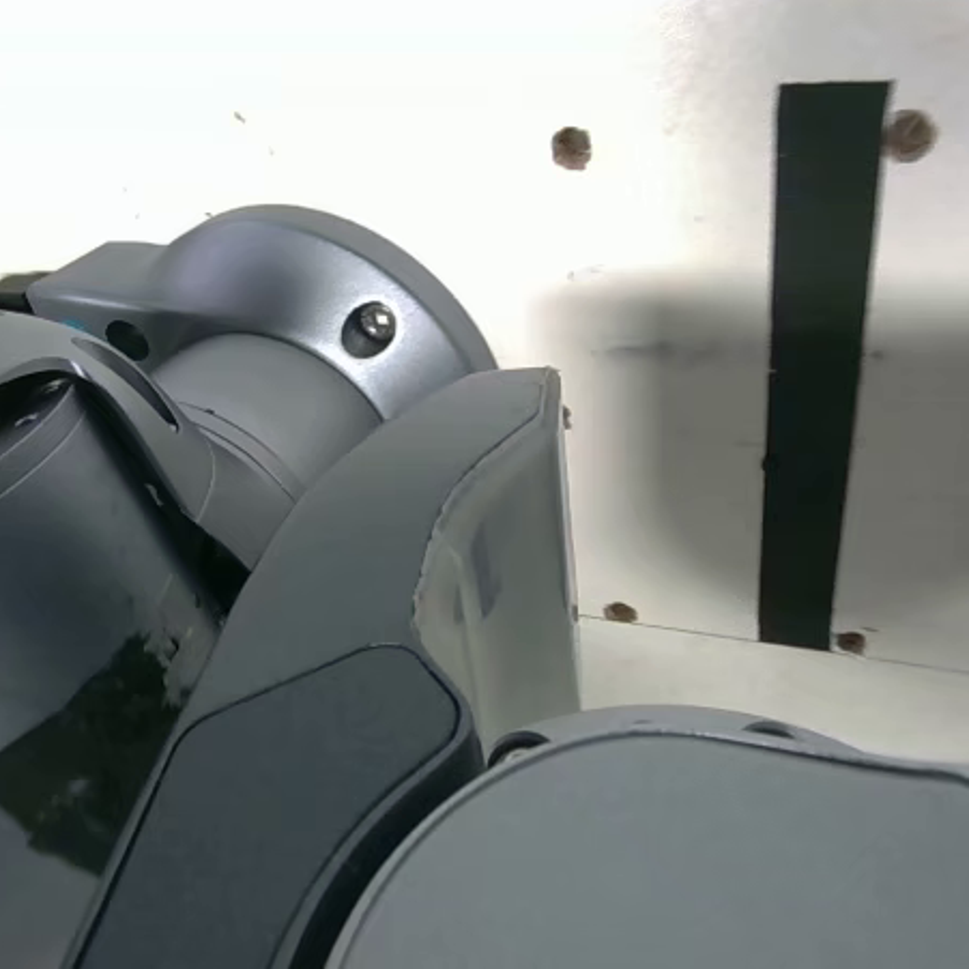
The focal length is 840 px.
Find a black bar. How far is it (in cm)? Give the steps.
Position in the image: (819, 344)
Edge pixels: (767, 357), (859, 366)
Size in pixels = √((859 − 767)² + (366 − 357)²) = 92 px
Actual size ≈ 2.0 cm
Depth = focal length × actual size / size in pixels = 840 × 2.0 / 92 = 18.3 cm
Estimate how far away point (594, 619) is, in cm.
25.4
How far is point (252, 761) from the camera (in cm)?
6.7
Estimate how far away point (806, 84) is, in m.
0.153
